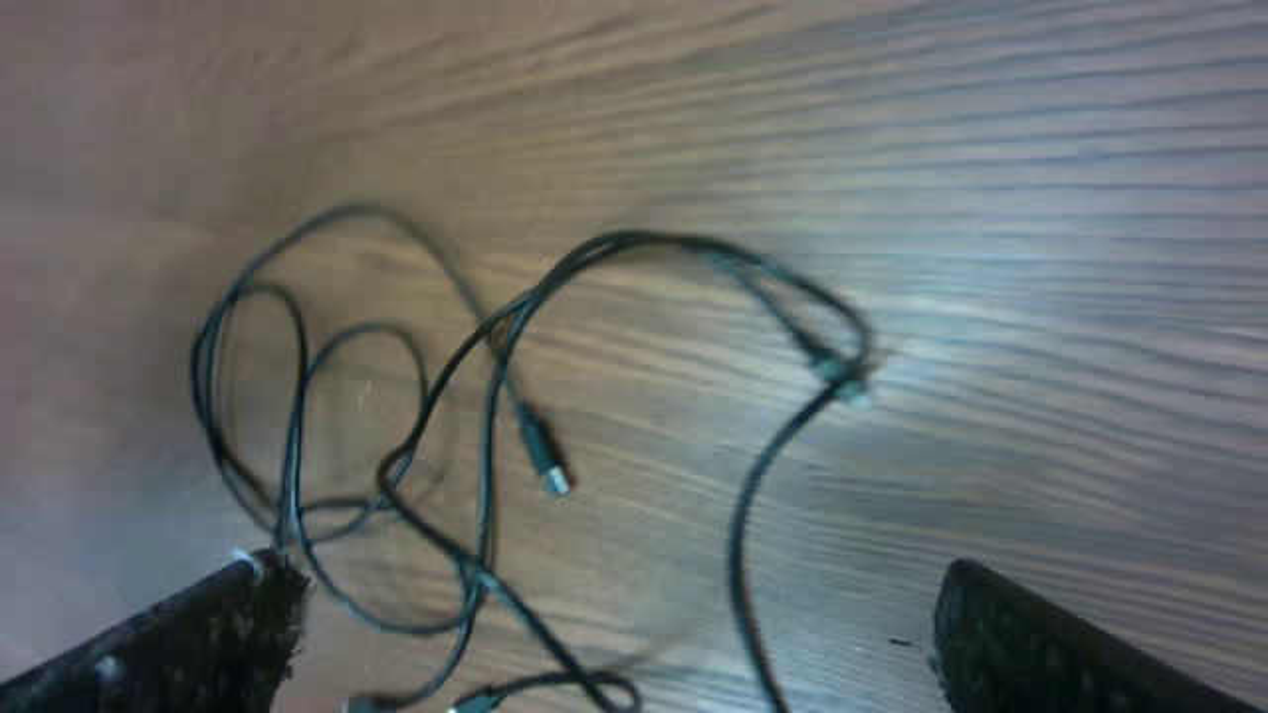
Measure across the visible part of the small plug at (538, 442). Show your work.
True size ≈ 4.8 cm
Edges: (522, 404), (561, 493)
Size in pixels = sqrt((561 - 522)^2 + (493 - 404)^2) = 97 px
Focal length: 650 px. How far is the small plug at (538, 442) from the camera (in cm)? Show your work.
Distance from the camera = focal length * true size / size in pixels = 650 * 4.8 / 97 = 32.2 cm
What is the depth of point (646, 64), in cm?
30.2
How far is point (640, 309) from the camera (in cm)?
30.0
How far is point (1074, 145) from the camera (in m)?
0.228
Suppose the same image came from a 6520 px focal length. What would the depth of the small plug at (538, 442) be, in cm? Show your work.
Distance from the camera = focal length * true size / size in pixels = 6520 * 4.8 / 97 = 322.6 cm
